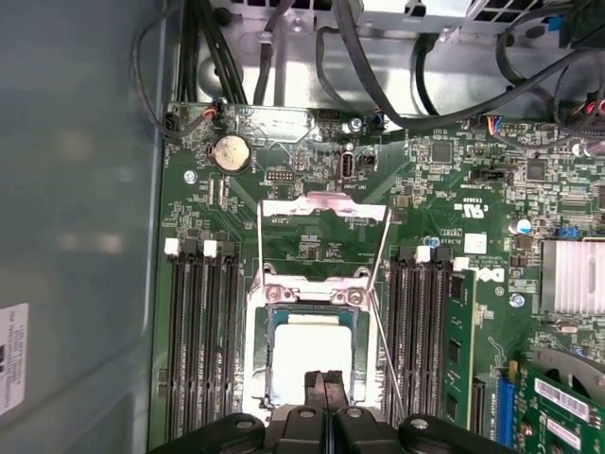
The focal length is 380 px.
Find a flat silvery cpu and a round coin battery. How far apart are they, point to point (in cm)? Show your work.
Flat silvery cpu: pixel (311, 356), depth ~ 20.6 cm
Round coin battery: pixel (230, 152), depth ~ 21.1 cm
Gap across the image ~ 12.2 cm
Depth gap = 21.1 - 20.6 = 0.5 cm
Distance = sqrt(gap across the image**2 + depth gap**2) = sqrt(12.2**2 + 0.5**2) = 12.2 cm
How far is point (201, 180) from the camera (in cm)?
21.6
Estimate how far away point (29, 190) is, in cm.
11.1
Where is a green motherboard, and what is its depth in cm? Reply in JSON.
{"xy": [294, 142], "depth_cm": 21.8}
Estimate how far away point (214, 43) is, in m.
0.225
